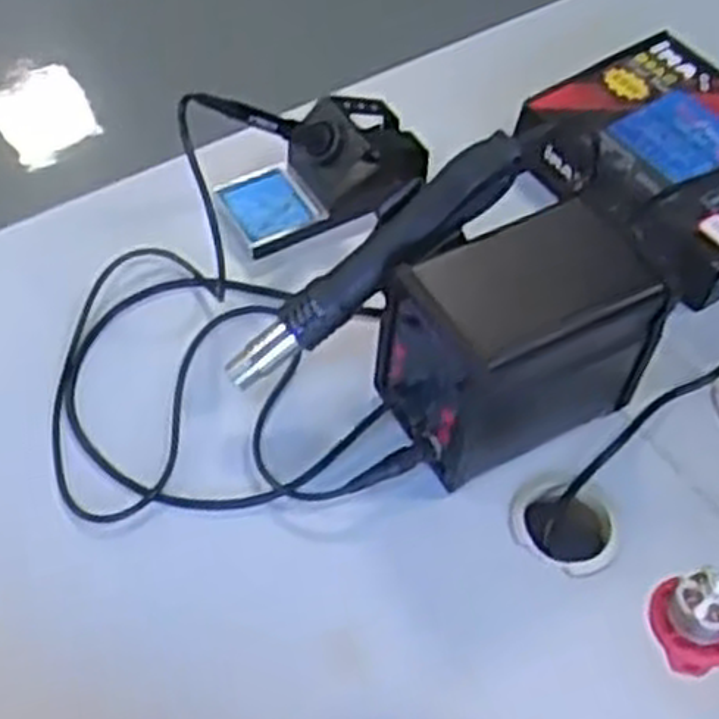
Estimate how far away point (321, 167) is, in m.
0.839
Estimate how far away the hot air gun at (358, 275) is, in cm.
72.6
